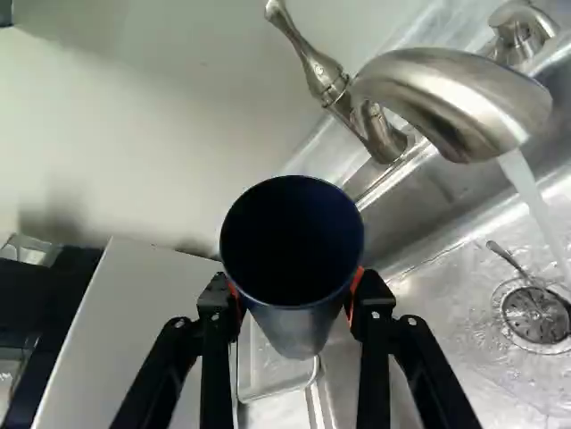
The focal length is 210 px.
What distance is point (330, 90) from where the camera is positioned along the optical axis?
26.1 centimetres

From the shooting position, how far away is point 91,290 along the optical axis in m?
0.368

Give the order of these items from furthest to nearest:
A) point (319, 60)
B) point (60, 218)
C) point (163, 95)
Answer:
point (60, 218), point (163, 95), point (319, 60)

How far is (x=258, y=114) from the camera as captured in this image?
0.380m

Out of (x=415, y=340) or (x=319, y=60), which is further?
(x=319, y=60)

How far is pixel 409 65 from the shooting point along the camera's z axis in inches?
4.93

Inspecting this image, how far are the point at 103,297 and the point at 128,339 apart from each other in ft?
0.284

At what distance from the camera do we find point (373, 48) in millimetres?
335

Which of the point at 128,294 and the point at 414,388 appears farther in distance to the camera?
the point at 128,294

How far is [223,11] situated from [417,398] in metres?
0.431

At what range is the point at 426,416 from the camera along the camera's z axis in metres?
0.091

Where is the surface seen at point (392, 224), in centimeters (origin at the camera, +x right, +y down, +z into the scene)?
(18.9, 0.4, 40.7)

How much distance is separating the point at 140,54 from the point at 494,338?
2.256 ft

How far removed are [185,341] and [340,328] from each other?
1.047 feet

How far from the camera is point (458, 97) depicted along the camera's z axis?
0.109 meters

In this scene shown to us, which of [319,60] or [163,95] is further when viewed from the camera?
[163,95]

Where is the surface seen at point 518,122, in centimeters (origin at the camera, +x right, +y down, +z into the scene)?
(10.8, -4.8, 9.9)

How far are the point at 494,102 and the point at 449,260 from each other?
399mm

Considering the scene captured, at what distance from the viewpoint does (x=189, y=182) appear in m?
0.460

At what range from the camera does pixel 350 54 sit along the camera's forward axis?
33.6 cm

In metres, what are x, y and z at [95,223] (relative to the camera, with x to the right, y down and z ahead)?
(-0.467, 0.002, 0.500)

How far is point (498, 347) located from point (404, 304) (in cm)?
15.3

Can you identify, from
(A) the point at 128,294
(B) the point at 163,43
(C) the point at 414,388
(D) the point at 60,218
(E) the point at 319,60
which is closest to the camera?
(C) the point at 414,388
